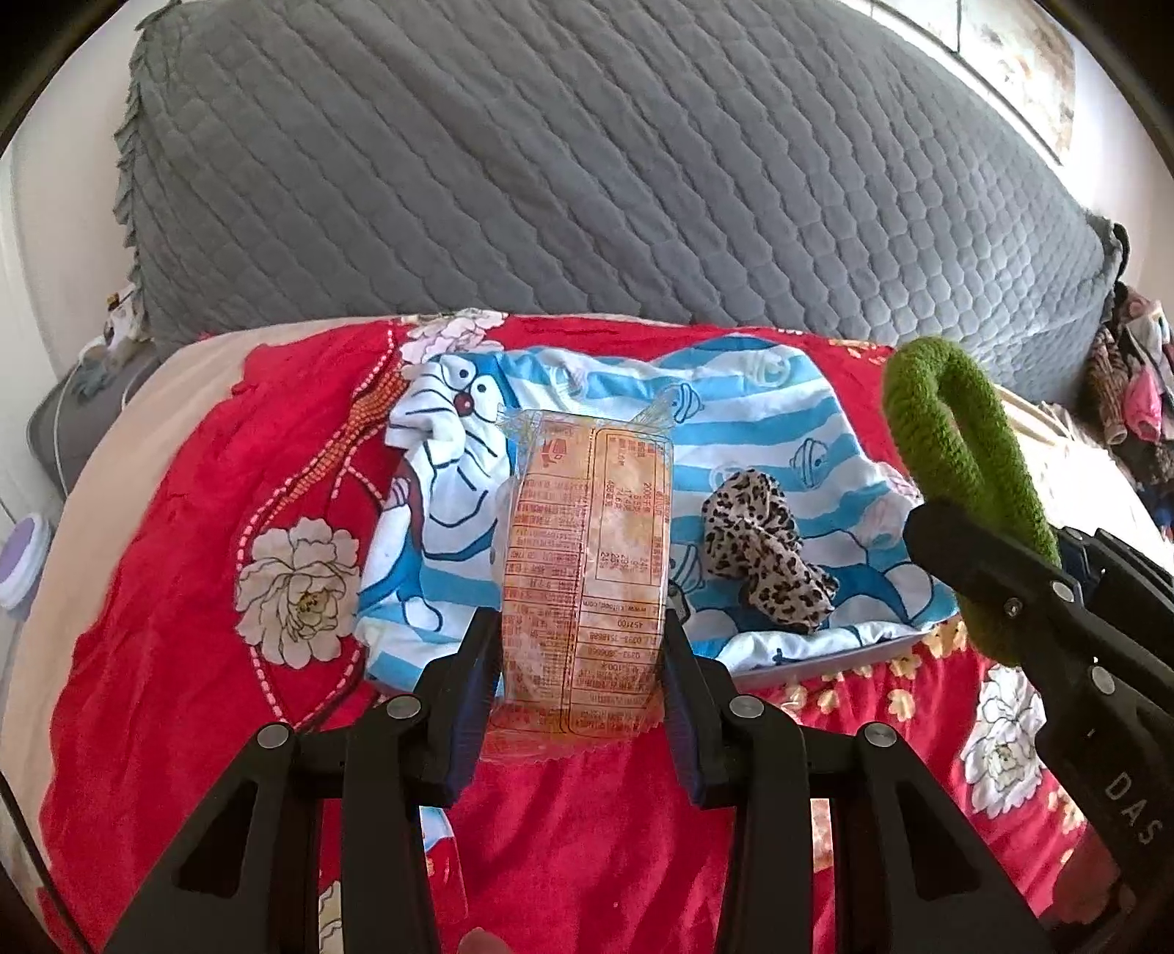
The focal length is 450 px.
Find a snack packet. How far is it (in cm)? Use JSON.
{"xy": [585, 574], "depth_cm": 10.0}
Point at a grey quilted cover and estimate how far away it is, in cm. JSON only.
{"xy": [731, 164], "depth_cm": 40.3}
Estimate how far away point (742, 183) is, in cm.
42.0
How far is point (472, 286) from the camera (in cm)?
47.7
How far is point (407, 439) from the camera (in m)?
0.257
